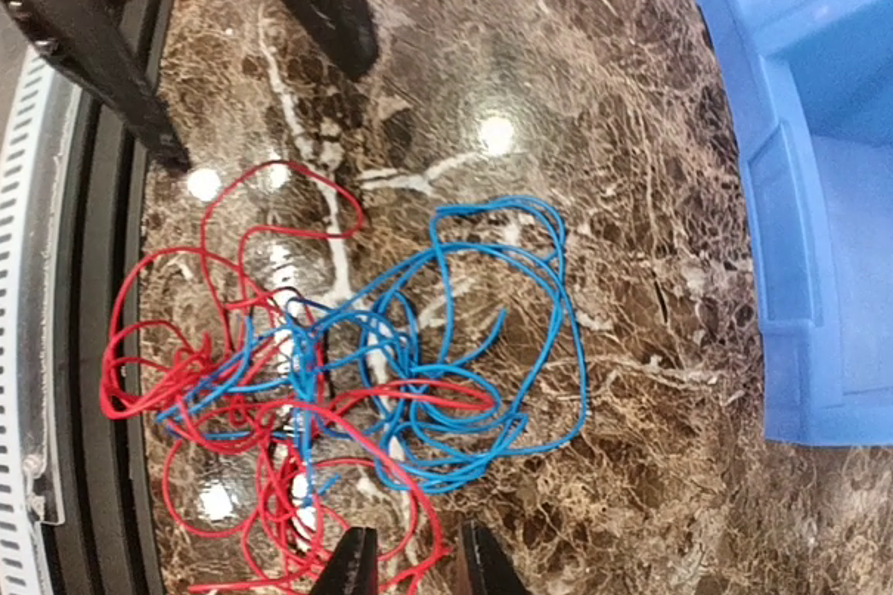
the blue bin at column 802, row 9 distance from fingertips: 21.0 cm.
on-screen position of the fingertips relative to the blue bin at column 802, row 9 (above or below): Below.
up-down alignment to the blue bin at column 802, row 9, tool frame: Up: 12.5 cm.
